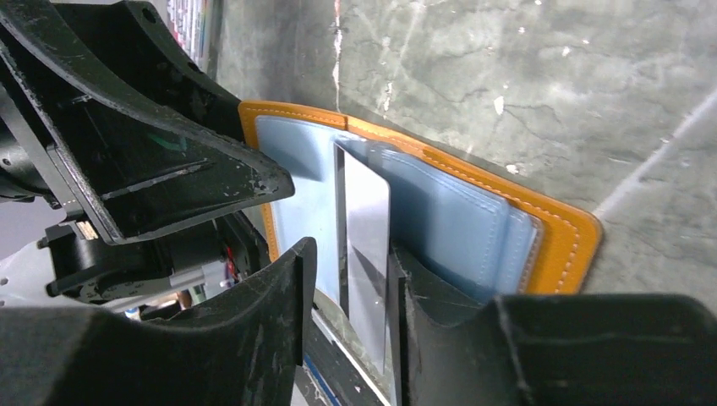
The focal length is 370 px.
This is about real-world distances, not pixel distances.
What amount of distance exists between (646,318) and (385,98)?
119mm

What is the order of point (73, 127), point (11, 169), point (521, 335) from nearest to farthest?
point (521, 335), point (73, 127), point (11, 169)

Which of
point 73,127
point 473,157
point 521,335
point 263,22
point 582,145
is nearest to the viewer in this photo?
point 521,335

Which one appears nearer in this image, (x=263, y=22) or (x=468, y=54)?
(x=468, y=54)

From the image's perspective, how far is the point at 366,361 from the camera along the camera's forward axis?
0.692 ft

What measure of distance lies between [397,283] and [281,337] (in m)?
0.04

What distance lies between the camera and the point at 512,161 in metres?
0.10

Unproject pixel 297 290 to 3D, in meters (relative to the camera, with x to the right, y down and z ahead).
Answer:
(-0.022, 0.029, 0.118)

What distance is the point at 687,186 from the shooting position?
7.1 centimetres

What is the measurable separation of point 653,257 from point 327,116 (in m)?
0.12

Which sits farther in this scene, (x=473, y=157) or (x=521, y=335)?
(x=473, y=157)

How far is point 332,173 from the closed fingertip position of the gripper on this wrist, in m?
0.03

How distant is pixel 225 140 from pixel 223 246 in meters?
0.27

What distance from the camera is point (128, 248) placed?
1.100 ft

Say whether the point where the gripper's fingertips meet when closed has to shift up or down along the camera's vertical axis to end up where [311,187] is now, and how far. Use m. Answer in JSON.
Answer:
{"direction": "up", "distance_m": 0.025}

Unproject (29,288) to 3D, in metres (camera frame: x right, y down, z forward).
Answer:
(-0.282, 0.073, 0.304)

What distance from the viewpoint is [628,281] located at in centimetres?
8.4

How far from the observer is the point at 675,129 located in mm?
70

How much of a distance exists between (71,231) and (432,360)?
0.39 m

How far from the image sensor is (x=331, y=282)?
18.7 centimetres

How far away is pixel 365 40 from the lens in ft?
0.46

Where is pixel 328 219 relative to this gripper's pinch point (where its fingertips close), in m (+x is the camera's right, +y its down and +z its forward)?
(-0.012, -0.010, 0.025)

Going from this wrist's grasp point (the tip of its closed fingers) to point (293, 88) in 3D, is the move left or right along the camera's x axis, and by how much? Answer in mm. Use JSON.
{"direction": "left", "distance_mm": 33}

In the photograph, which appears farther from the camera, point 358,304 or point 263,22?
point 263,22

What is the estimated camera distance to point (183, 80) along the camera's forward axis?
0.606 feet

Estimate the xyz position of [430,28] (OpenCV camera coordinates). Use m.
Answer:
(0.020, -0.053, 0.113)

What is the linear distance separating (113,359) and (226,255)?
15.14 inches
